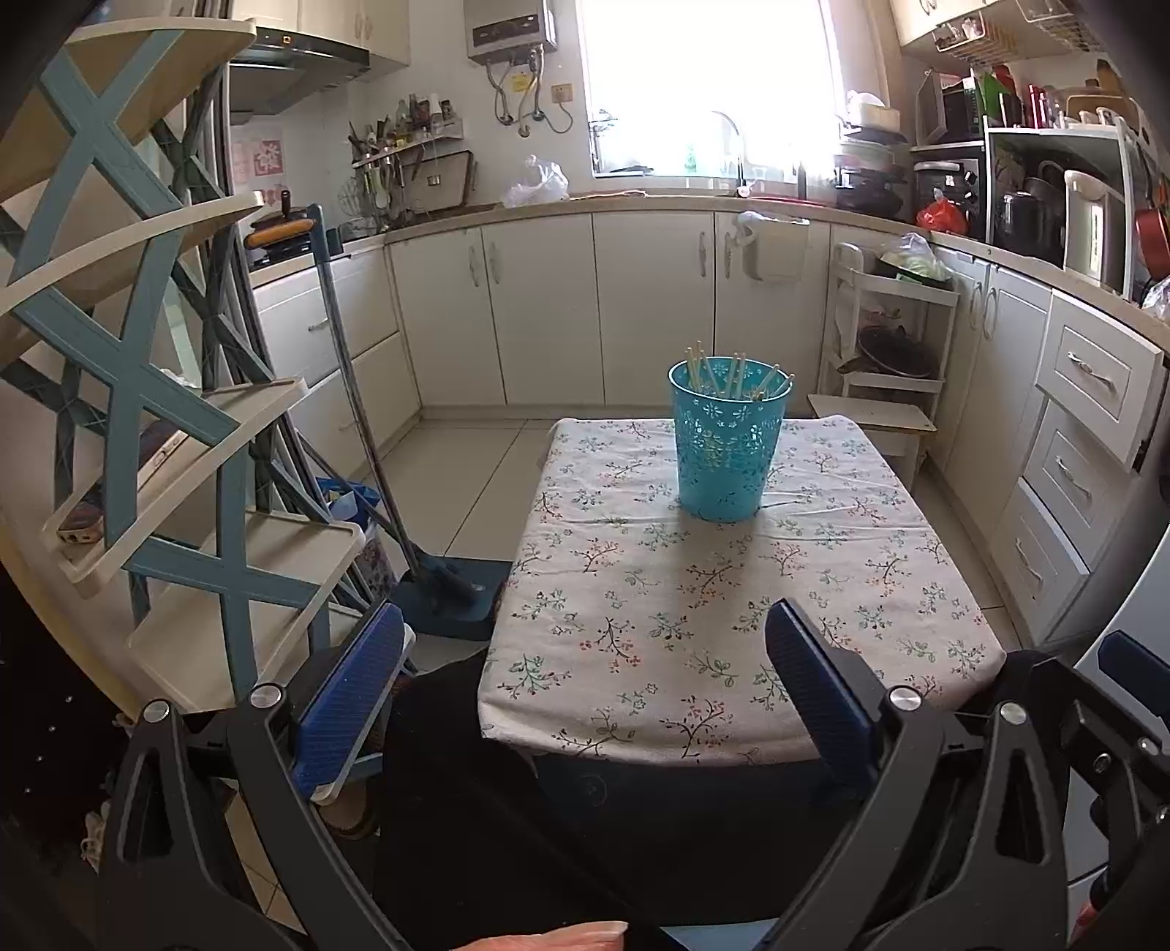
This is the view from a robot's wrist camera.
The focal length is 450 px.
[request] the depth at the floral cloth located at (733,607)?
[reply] Roughly 39.8 centimeters.
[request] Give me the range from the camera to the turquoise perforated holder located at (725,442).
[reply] Roughly 43.7 centimeters.
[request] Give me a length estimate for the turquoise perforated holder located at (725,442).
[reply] Roughly 19.6 centimeters.
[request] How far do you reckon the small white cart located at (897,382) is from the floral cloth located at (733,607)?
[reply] Roughly 109.0 centimeters.
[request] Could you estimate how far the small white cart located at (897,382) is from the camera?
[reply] Roughly 105.5 centimeters.
